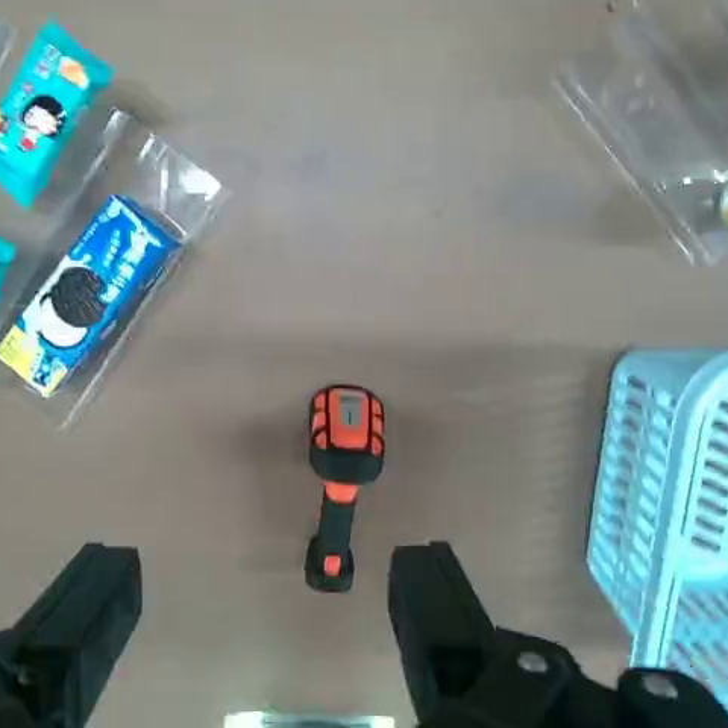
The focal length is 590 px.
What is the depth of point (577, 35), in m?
0.524
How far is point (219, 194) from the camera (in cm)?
55.7
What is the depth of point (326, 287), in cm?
57.7
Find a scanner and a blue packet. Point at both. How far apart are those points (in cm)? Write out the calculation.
Scanner: pixel (340, 478), depth ~ 52.4 cm
Blue packet: pixel (91, 296), depth ~ 49.5 cm
Gap in the image plane ~ 26.5 cm
Depth gap = 52.4 - 49.5 = 2.9 cm
Distance = sqrt(gap in the image plane**2 + depth gap**2) = sqrt(26.5**2 + 2.9**2) = 26.7 cm
